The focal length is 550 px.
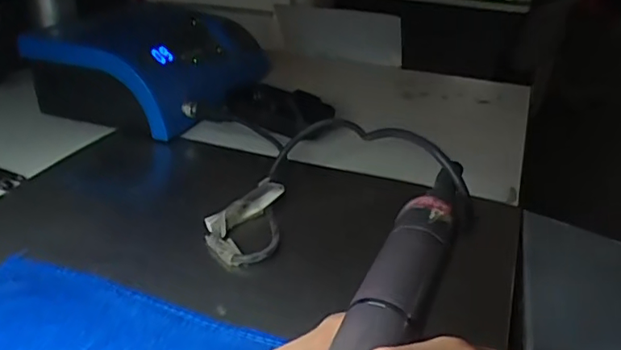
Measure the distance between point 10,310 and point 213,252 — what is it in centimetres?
11.6

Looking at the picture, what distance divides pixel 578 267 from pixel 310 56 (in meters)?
0.542

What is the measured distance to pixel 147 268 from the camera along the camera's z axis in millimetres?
335

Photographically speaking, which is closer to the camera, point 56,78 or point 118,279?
point 118,279

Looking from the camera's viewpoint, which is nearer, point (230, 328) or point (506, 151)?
point (230, 328)

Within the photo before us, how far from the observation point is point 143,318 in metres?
0.296

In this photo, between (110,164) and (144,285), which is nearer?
(144,285)

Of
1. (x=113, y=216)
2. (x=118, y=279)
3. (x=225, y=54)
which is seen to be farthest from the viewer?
(x=225, y=54)

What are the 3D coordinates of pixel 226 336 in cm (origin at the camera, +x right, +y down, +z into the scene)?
(-4.4, 8.5, 28.7)

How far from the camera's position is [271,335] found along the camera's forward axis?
0.950 feet

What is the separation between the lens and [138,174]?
17.66 inches

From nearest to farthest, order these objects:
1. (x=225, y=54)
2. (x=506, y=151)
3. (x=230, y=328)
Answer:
(x=230, y=328), (x=225, y=54), (x=506, y=151)

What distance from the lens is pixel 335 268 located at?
34.8 centimetres

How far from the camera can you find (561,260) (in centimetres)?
36.9

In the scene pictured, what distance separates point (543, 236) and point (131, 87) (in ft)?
1.151

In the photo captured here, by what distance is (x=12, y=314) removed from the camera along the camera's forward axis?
11.63 inches

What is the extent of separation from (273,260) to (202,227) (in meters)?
0.059

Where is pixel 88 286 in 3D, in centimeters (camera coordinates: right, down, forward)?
(-12.8, 6.4, 31.7)

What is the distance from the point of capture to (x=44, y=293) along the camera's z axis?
30.9 centimetres

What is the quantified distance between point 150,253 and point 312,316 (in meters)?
0.114

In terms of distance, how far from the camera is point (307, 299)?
32.0 cm

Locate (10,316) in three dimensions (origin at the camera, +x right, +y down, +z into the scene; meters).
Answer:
(-0.160, 0.076, 0.294)

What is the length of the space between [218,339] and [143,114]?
25.8 centimetres
